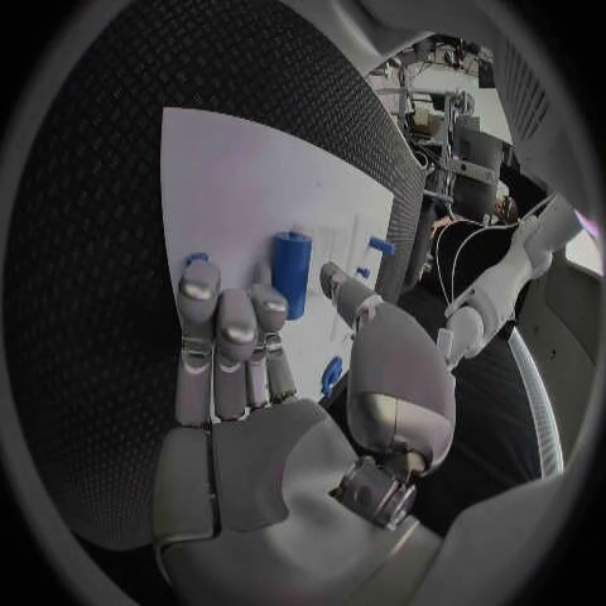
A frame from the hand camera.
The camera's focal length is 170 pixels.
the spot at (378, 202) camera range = 25.4 centimetres
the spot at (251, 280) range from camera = 14.2 centimetres
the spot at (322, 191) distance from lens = 16.2 centimetres
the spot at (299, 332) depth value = 21.9 centimetres
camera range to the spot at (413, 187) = 39.5 centimetres
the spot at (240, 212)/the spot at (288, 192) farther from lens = the spot at (288, 192)
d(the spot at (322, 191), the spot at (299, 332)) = 14.0 centimetres
